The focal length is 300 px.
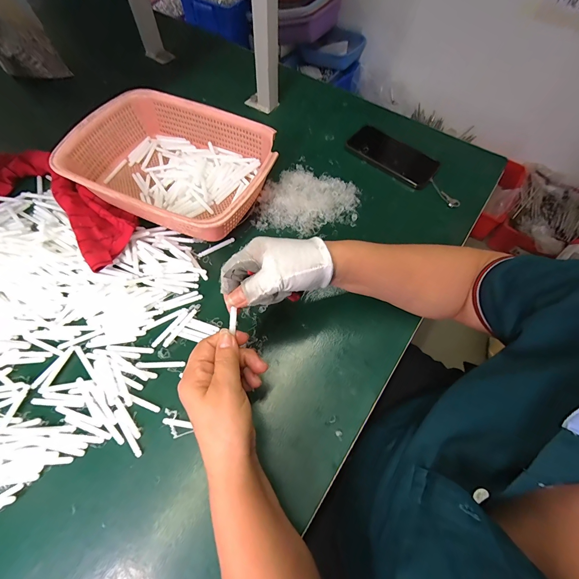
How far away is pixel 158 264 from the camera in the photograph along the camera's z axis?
42.7 cm

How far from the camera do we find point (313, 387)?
1.187 ft

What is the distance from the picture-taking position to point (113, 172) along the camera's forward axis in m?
0.501

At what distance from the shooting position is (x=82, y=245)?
0.405 m

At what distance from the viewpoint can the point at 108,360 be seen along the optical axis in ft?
1.202

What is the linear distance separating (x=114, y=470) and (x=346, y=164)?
1.828 ft

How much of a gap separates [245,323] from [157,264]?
15.9cm

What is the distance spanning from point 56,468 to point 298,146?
1.909 ft

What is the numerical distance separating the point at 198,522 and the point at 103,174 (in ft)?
1.677

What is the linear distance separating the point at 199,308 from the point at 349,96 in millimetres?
521

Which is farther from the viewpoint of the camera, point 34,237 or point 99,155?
point 99,155

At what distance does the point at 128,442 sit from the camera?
328mm

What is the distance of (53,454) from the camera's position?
0.321 metres

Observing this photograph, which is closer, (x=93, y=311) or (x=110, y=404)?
(x=110, y=404)

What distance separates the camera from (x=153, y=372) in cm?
36.2

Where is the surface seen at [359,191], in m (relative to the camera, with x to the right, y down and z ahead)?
(0.118, -0.166, 0.500)

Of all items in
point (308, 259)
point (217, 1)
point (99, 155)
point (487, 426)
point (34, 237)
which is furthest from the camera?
point (217, 1)

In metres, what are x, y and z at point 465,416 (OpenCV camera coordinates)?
(0.141, 0.102, 0.237)

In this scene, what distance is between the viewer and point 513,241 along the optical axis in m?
1.329

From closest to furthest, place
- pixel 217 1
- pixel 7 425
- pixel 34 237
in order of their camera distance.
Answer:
pixel 7 425 < pixel 34 237 < pixel 217 1

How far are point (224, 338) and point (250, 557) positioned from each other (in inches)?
6.90

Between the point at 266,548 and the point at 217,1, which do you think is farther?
the point at 217,1

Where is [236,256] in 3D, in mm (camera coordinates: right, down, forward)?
(-54, -33, 302)
